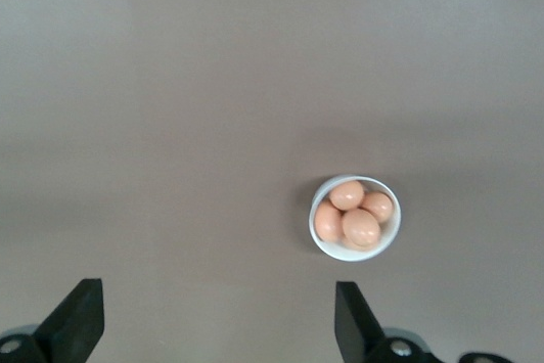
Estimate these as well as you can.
Could the robot's hand less easily wrap fully around the egg at [347, 195] than around the bowl at [391, 226]? Answer in JSON. -> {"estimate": "no"}
If the image were cropped to keep only x >= width / 2, would the bowl at [391, 226] be cut out? Answer in JSON. -> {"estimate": "no"}
Is a small cleared corner of the counter enough for the egg at [347, 195] if it's enough for the bowl at [391, 226]? Answer in JSON. -> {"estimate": "yes"}
Is a leftward sweep from the image centre the one that risks meeting the bowl at [391, 226]? Answer in JSON. -> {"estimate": "no"}
